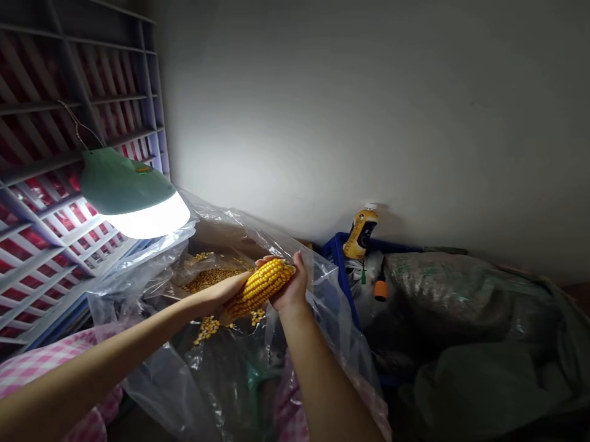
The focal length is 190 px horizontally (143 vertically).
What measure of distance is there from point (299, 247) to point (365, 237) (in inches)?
8.02

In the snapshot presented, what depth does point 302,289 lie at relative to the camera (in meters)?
0.292

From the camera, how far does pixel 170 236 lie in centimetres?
33.8

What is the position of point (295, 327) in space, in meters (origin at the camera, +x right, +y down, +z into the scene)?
(0.000, 0.190, 0.262)

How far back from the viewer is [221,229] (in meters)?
0.604

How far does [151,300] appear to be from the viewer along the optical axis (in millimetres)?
405

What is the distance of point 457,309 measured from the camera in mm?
455

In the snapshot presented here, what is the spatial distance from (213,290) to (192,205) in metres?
0.408

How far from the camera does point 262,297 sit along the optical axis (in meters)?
0.281

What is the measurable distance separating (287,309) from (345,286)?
0.258 metres

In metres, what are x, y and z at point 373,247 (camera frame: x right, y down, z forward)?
(0.276, 0.127, 0.720)

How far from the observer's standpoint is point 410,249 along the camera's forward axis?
0.731 m

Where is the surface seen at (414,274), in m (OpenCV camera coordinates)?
(0.322, 0.193, 0.559)

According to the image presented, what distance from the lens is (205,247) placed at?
69.8cm

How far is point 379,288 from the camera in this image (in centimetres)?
52.0
